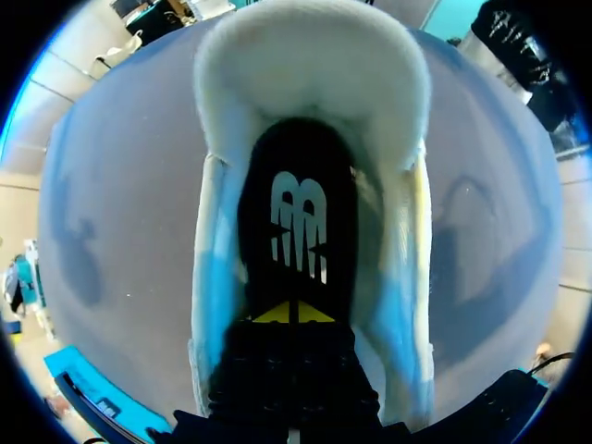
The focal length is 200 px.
* **camera-to-spot at pixel 450,218 distance:** 13.0 centimetres
* **the spot at pixel 168,156 depth value:** 14.2 centimetres
* **depth at the spot at pixel 164,339:** 14.0 centimetres
* **the spot at pixel 154,242 distance from lens:** 14.1 centimetres
* **spatial distance the spot at pixel 145,276 to the spot at pixel 151,278:** 0.8 centimetres
* **the spot at pixel 151,278 distance from viewpoint:** 14.1 centimetres
